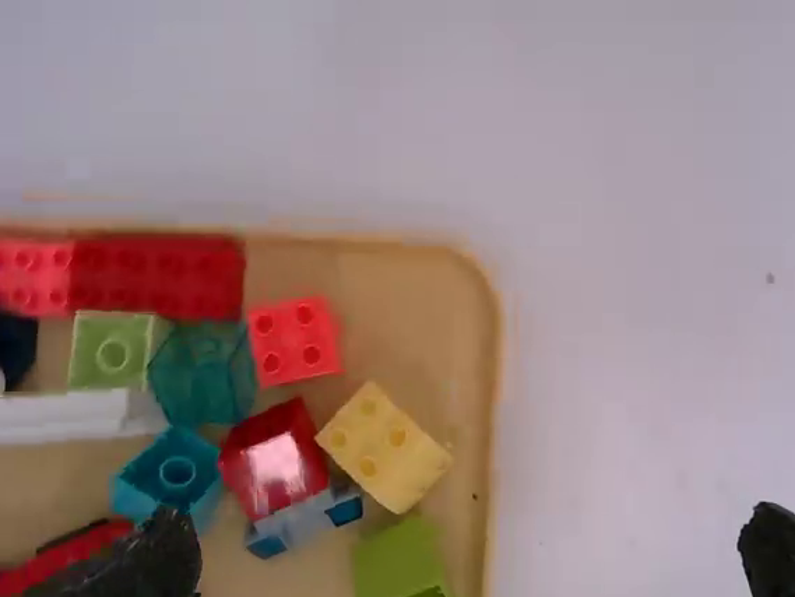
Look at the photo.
the small red brick at <294, 341> L-R distance from jaws ... 6.7 cm to the left
hand-frame displacement to the green block at <403, 576> ... 2.1 cm to the left, 9.6 cm down and 7.4 cm forward
L/R of the pale yellow brick at <384, 446> w.r.t. gripper ... left
the teal block at <175, 471> left-right relation to gripper ... left
left or right from the fingertips to the red block at <273, 459> ... left
remaining stroke from fingertips to the small red brick at <294, 341> ... 12.7 cm
